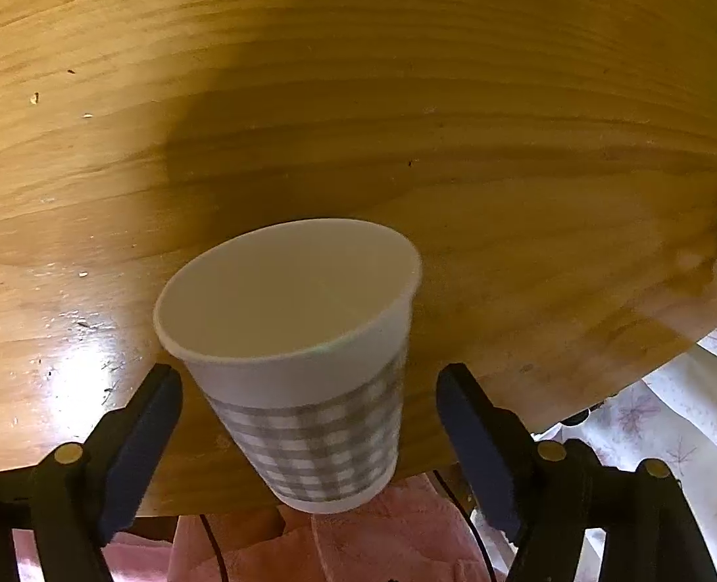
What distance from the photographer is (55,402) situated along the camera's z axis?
0.135m

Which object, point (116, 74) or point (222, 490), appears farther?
point (222, 490)

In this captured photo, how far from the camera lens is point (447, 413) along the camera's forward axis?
10.9cm

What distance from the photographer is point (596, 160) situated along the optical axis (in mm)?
173

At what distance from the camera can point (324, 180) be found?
0.451 feet

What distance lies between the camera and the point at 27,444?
13.7 cm

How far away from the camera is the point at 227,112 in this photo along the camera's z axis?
11.9cm

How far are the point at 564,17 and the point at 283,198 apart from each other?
0.521ft

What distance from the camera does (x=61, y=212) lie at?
111 millimetres

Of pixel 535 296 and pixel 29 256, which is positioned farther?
pixel 535 296

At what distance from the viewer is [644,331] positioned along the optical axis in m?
0.243

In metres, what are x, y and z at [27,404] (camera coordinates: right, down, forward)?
(-0.144, 0.055, 0.130)

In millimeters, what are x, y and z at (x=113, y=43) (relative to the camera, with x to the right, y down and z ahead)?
(-79, -82, 97)

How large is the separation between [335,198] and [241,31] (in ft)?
0.223

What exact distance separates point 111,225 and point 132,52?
61mm

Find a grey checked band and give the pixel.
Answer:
(317, 445)

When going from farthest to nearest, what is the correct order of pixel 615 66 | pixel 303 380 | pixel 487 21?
1. pixel 615 66
2. pixel 487 21
3. pixel 303 380

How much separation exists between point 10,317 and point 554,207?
243 millimetres
